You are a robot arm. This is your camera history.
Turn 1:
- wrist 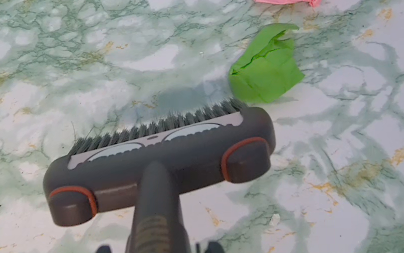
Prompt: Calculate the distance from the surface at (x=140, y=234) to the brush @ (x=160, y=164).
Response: ~5.6 centimetres

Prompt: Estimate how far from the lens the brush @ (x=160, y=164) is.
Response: ~15.6 centimetres

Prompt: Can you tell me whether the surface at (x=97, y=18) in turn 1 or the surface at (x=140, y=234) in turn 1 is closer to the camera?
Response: The surface at (x=140, y=234) in turn 1

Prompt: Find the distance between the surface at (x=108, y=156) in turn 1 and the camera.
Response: ~16.4 centimetres

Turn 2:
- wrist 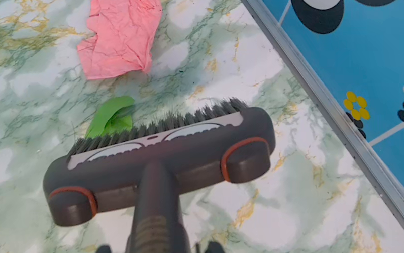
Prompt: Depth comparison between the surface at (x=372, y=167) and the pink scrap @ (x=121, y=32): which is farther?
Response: The surface at (x=372, y=167)

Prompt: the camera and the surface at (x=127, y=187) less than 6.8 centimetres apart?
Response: No

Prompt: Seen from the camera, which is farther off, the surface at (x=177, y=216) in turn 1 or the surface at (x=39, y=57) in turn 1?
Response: The surface at (x=39, y=57) in turn 1

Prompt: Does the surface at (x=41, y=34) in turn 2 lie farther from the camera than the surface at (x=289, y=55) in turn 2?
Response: No

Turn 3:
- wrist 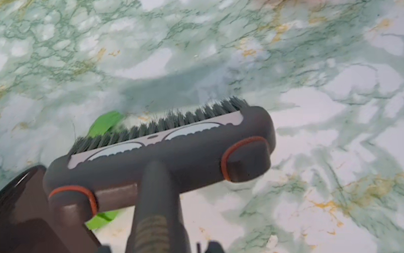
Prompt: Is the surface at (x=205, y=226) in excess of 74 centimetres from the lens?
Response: No

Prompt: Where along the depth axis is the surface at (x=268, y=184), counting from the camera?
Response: ~30.8 centimetres

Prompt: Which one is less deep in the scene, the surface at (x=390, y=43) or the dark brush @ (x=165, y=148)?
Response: The dark brush @ (x=165, y=148)

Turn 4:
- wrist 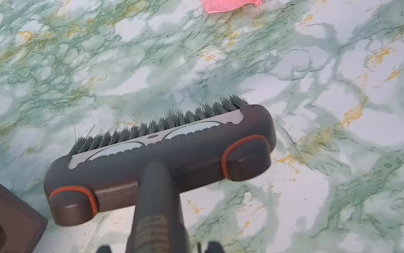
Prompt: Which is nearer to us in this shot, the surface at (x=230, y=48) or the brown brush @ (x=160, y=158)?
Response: The brown brush @ (x=160, y=158)

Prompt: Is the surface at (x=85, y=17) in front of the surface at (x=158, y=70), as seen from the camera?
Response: No

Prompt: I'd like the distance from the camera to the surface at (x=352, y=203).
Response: ~32.8 centimetres

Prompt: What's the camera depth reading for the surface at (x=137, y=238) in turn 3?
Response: ~9.8 centimetres

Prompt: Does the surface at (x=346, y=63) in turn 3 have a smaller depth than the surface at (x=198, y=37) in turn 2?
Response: Yes

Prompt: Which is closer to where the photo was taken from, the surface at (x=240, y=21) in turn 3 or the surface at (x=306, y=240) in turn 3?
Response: The surface at (x=306, y=240) in turn 3

